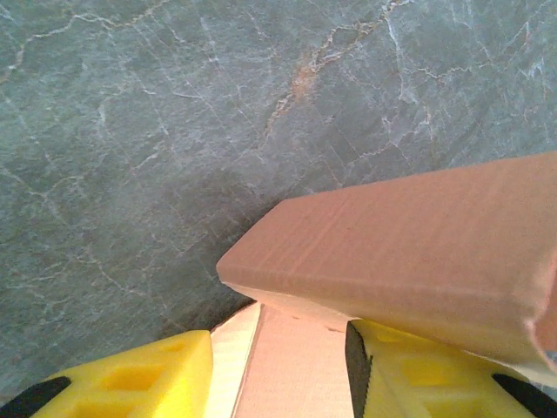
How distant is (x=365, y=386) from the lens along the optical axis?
0.072 m

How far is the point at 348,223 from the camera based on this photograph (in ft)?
0.307

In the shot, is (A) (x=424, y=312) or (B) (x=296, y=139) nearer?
(A) (x=424, y=312)

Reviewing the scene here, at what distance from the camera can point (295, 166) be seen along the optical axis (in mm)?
148

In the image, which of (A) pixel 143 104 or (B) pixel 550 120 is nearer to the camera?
(A) pixel 143 104

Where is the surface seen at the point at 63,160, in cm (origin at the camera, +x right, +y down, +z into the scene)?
(-6.5, -1.5, 10.4)

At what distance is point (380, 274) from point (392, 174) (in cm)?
11.9

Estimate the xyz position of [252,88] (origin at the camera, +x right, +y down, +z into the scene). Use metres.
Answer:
(-0.008, -0.048, 0.134)

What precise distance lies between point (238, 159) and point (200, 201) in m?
0.022

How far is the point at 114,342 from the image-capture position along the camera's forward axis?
11.7 cm

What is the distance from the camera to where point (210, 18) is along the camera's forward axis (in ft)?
0.405

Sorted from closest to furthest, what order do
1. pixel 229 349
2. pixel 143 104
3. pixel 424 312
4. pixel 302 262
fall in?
pixel 424 312 < pixel 302 262 < pixel 143 104 < pixel 229 349

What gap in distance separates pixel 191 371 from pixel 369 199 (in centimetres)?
6.2

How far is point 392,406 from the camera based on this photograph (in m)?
0.057

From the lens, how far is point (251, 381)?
0.146 m

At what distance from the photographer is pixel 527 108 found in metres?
0.244

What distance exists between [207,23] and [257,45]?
21 millimetres

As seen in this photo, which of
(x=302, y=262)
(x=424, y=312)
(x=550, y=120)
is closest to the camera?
(x=424, y=312)

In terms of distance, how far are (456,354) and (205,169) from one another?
9.7 cm

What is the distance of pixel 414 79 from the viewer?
0.181 meters

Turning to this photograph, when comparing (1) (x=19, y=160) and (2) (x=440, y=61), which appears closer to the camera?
(1) (x=19, y=160)

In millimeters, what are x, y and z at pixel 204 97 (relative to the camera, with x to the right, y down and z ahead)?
(-25, -41, 125)
